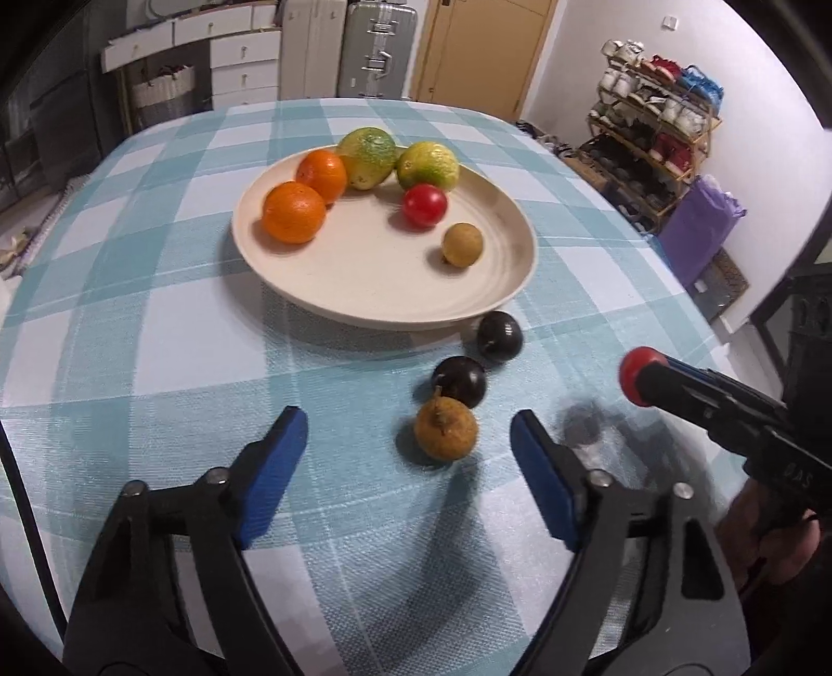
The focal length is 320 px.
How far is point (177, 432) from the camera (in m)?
0.123
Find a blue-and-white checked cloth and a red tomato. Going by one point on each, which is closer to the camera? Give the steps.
Blue-and-white checked cloth: pixel (156, 322), depth ~ 15.7 cm
Red tomato: pixel (424, 205), depth ~ 22.9 cm
Comparison: 15.7 < 22.9
Closer to the camera: blue-and-white checked cloth
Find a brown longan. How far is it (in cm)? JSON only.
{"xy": [446, 428], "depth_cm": 13.0}
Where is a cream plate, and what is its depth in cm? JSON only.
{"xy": [375, 291], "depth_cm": 19.7}
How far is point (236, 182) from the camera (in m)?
0.261
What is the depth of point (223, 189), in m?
0.251
